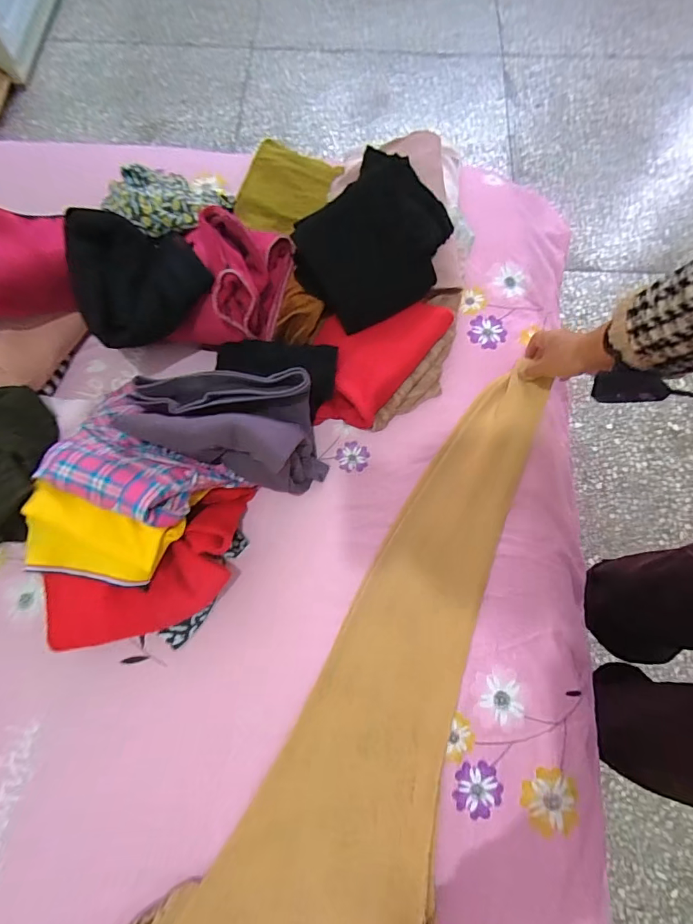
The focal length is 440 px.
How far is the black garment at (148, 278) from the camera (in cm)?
55.5
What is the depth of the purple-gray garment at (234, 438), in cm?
56.5
